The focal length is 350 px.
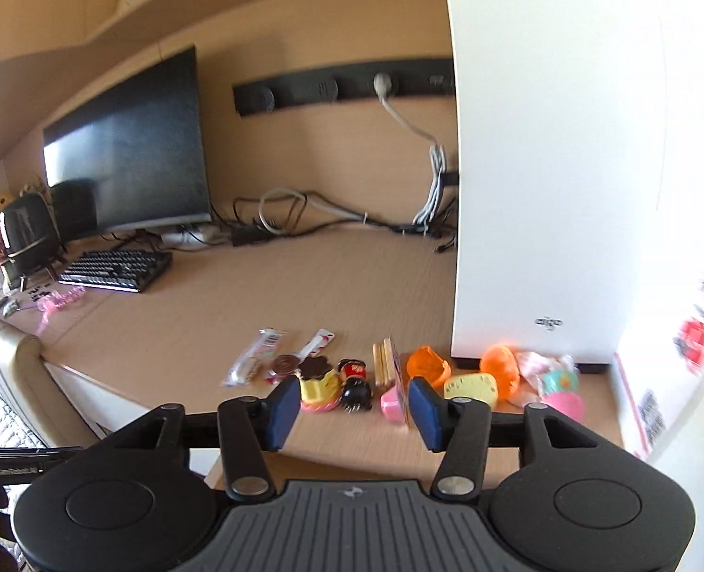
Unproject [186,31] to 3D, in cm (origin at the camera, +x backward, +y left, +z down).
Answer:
(-65.5, 44.0, -68.4)

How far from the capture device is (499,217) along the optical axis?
30.8 centimetres

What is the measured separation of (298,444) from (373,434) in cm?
7.6

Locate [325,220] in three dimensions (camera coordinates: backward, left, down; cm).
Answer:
(-83.7, 6.5, -16.0)

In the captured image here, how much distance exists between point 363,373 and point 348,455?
0.096 metres

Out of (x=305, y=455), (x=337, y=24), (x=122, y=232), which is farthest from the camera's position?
(x=122, y=232)

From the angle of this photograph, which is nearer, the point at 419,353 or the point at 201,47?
the point at 419,353

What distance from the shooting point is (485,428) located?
0.077 metres

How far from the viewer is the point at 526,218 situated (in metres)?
0.301

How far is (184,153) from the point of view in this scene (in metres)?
0.702

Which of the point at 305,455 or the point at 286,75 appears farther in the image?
the point at 286,75

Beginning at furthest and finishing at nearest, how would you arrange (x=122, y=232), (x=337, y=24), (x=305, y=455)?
(x=122, y=232), (x=337, y=24), (x=305, y=455)

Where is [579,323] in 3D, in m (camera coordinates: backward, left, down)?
(-0.332, -0.260, 0.040)

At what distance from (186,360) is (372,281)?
0.328m

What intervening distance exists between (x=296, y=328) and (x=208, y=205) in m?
0.443

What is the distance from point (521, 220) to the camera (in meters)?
0.303

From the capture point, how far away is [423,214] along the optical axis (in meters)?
0.742

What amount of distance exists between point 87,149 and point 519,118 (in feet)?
3.589

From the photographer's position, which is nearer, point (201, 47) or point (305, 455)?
point (305, 455)

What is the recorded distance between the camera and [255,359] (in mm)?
433

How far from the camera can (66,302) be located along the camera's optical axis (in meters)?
0.650

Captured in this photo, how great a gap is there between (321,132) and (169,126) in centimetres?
36.9

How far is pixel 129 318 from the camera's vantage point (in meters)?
0.556
